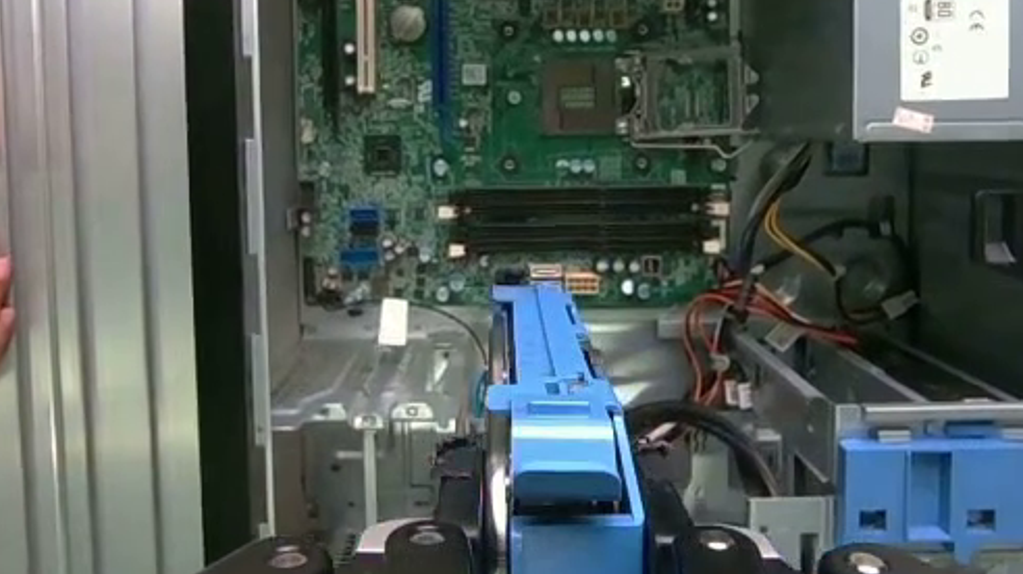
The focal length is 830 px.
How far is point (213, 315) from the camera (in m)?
0.31
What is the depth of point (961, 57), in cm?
32.0
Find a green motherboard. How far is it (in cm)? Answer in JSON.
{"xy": [522, 96], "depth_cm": 46.4}
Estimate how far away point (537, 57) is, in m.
0.46
